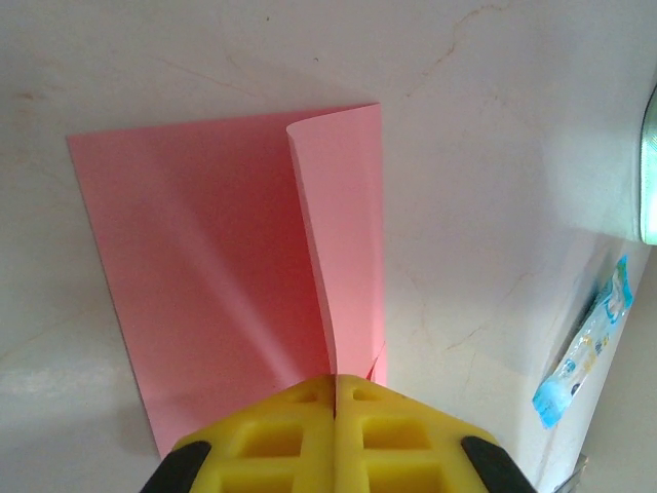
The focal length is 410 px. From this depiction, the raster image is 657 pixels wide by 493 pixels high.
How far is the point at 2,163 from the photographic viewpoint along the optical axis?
7.8 centimetres

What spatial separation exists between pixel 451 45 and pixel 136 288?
144 mm

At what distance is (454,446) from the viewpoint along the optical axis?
61 millimetres

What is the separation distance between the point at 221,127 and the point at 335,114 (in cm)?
4.0

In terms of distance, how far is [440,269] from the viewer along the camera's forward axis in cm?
19.6

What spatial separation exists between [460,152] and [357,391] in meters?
0.133

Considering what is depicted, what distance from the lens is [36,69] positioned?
7.8 cm

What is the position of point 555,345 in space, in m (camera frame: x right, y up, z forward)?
(0.202, -0.089, 0.358)

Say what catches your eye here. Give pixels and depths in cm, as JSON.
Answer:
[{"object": "counter", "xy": [493, 154], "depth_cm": 20.1}]

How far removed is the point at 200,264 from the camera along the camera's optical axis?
0.361 feet

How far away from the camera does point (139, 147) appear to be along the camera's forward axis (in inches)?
3.65

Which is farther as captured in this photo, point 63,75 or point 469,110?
point 469,110

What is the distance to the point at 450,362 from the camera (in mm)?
228

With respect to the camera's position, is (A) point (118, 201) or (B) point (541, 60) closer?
(A) point (118, 201)

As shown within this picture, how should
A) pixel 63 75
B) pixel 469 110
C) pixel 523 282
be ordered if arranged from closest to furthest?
pixel 63 75
pixel 469 110
pixel 523 282

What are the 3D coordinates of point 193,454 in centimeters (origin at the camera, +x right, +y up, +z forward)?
(-2.0, -3.1, 6.0)

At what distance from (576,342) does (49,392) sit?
16.08 inches

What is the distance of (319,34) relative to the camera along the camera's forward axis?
118 millimetres
